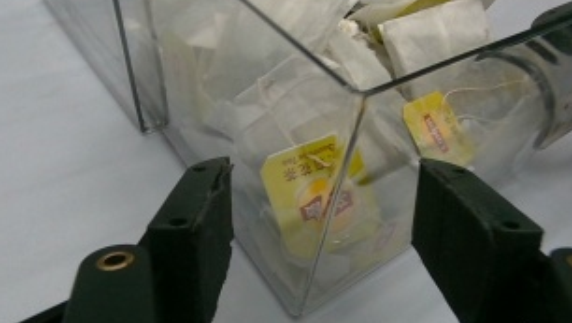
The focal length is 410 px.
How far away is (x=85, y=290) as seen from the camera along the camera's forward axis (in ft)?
0.201

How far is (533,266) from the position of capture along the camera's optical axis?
7.2cm

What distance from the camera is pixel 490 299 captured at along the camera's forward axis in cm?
7.1

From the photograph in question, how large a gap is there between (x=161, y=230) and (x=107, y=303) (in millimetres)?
16

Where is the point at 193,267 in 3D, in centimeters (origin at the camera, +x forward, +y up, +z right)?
(7.3, -1.9, -1.7)

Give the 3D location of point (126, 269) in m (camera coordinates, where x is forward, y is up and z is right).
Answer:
(0.066, -0.018, -0.026)

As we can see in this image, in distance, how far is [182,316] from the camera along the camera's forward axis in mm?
76

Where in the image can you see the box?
[337,213]

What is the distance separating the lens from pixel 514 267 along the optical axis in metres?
0.071

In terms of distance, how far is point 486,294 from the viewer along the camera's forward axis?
7.1cm

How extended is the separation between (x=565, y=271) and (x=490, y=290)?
0.47 inches

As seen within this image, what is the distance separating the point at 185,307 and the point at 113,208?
0.163 metres

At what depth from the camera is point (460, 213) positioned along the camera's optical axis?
0.081 m

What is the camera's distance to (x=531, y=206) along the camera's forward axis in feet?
0.882
